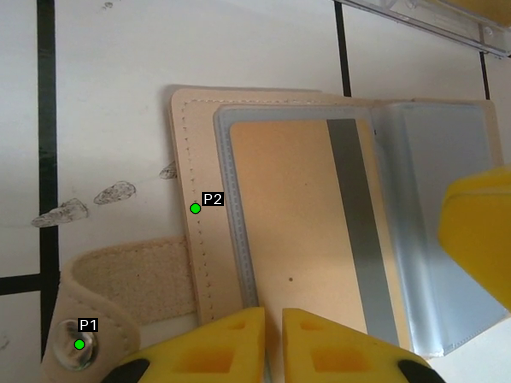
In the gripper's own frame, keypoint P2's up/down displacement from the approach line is 28 millimetres up.
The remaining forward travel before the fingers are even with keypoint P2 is 15 millimetres.
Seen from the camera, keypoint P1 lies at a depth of 66 millimetres.
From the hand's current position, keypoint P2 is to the left.
